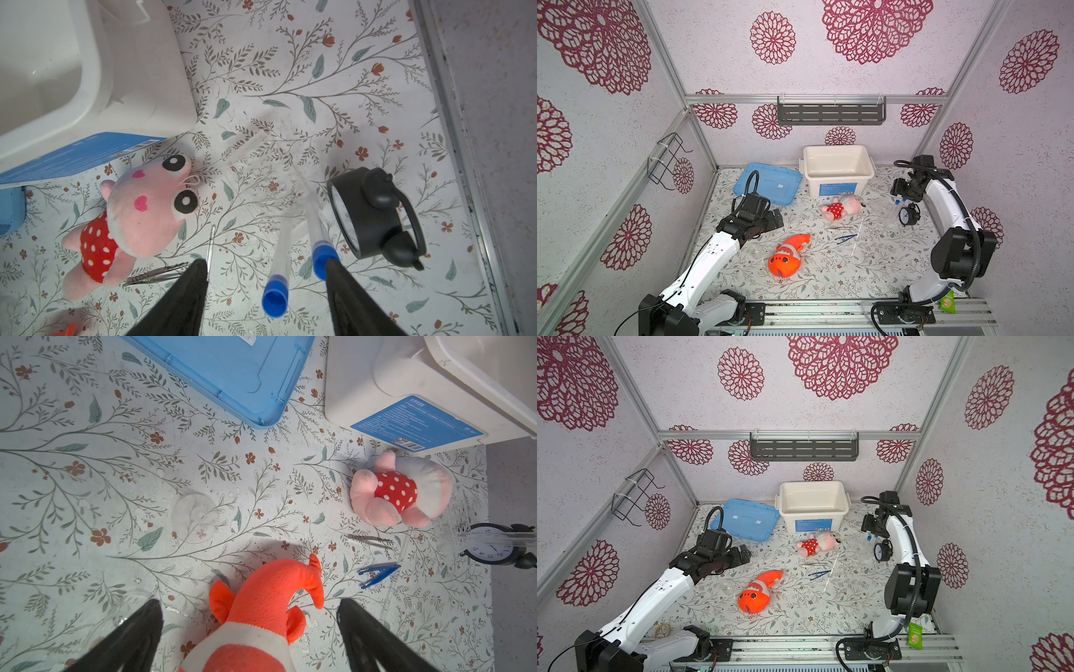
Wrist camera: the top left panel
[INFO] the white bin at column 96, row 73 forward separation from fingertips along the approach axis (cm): 6.3
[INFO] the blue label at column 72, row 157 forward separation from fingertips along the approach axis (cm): 14.0
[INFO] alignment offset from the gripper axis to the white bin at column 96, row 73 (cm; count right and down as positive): [-10.1, -8.2]
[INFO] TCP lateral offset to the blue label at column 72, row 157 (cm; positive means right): -22.5
